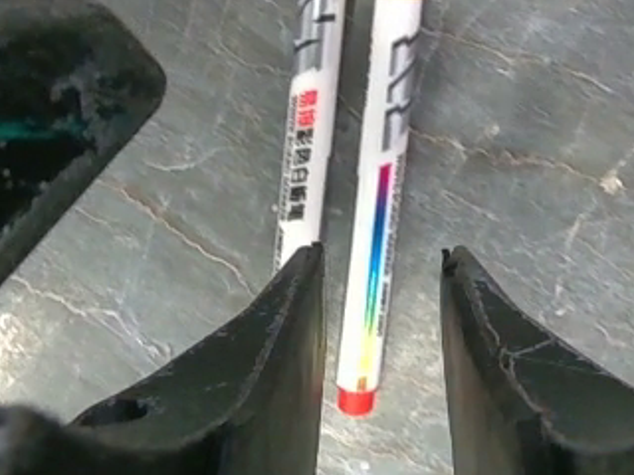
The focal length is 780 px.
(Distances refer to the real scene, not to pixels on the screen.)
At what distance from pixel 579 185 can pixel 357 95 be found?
2.12 inches

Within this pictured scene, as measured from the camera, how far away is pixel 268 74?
17.6cm

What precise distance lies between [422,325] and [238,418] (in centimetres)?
12.0

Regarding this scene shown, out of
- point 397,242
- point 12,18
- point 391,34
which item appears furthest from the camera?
point 397,242

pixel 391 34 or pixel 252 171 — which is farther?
pixel 252 171

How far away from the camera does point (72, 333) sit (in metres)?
0.209

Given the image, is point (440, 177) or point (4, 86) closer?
point (4, 86)

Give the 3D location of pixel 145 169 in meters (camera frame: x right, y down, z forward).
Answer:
(-0.041, -0.017, 0.190)

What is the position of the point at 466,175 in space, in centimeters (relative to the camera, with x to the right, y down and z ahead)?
(3.4, -1.4, 17.4)

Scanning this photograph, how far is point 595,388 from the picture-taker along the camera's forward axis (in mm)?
81

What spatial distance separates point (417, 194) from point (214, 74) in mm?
54

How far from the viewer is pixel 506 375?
0.282 ft

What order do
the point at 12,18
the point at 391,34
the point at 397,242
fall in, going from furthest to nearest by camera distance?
the point at 397,242, the point at 391,34, the point at 12,18

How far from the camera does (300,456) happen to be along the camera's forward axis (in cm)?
10.1

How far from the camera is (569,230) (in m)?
0.173

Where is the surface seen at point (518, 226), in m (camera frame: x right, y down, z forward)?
(0.046, -0.003, 0.175)

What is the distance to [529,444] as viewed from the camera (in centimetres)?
6.1

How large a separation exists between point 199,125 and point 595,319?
0.104 m

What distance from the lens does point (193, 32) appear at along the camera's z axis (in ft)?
0.579

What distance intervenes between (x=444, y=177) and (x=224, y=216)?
0.177ft

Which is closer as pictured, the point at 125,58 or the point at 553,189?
the point at 125,58

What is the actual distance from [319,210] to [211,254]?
34 millimetres

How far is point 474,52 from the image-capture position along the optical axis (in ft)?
0.540
